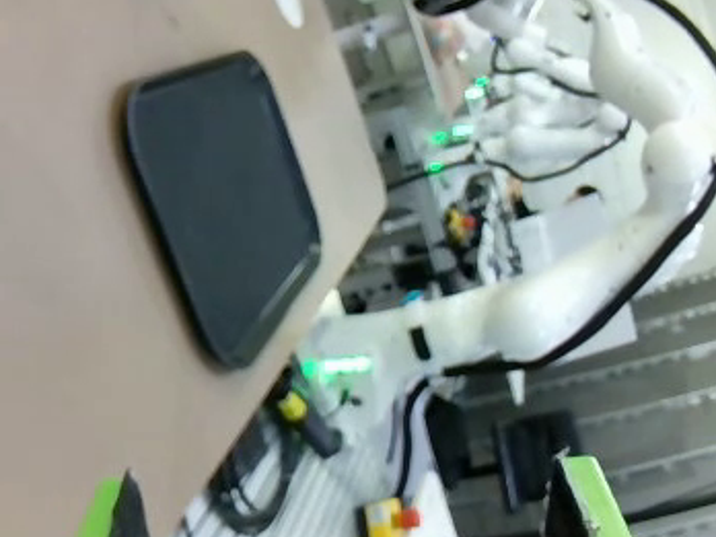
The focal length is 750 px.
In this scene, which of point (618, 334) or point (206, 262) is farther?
point (618, 334)

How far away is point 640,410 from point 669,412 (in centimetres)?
19.0

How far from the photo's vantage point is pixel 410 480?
138.2 centimetres

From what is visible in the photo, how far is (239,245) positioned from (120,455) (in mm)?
281

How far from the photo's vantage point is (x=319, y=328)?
1229 mm

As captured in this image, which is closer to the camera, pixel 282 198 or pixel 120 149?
pixel 120 149

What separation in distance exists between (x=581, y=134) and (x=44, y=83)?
2.45 metres

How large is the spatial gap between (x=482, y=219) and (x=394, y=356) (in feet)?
5.92

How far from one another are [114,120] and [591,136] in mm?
2395

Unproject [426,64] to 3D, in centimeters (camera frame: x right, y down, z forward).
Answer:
(22.4, -63.9, 231.5)

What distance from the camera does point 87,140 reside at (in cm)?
51.9

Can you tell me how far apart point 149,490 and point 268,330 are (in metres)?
0.24

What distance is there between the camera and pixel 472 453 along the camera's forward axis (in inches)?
151.33

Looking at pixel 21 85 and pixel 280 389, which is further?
pixel 280 389

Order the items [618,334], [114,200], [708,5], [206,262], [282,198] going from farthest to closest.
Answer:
[708,5] → [618,334] → [282,198] → [206,262] → [114,200]

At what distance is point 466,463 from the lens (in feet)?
12.26

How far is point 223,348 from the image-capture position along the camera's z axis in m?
0.64

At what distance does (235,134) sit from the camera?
75.9 centimetres

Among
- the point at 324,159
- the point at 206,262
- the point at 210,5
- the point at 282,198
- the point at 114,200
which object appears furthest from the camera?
the point at 324,159

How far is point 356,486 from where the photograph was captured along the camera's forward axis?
1.25m

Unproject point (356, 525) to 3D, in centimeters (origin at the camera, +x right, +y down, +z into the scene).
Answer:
(0.3, 43.3, 122.0)

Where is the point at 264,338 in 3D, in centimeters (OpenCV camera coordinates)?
(-8.7, 6.6, 70.0)

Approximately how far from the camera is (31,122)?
46.0 cm
